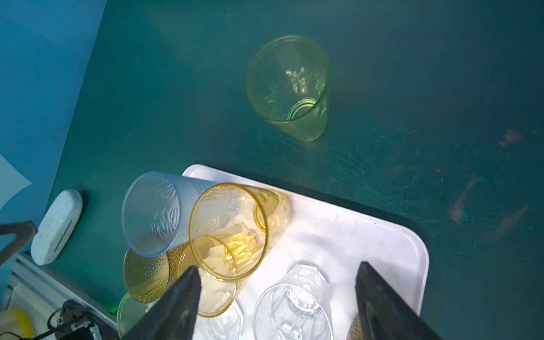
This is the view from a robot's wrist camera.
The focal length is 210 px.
distance camera the spot at (221, 45)
[metres]
Answer: 0.390 m
Which of these is closer to the viewer: the spot at (164, 276) or the spot at (102, 198)?
Answer: The spot at (164, 276)
Give the depth of the spot at (63, 77) relative to the camera. [metres]
Answer: 0.490 m
am i right that the spot at (192, 324) is further from camera than the spot at (336, 326)
Answer: No
Does the spot at (341, 148) sit beyond the 0.6 m mark from the camera?
Answer: No
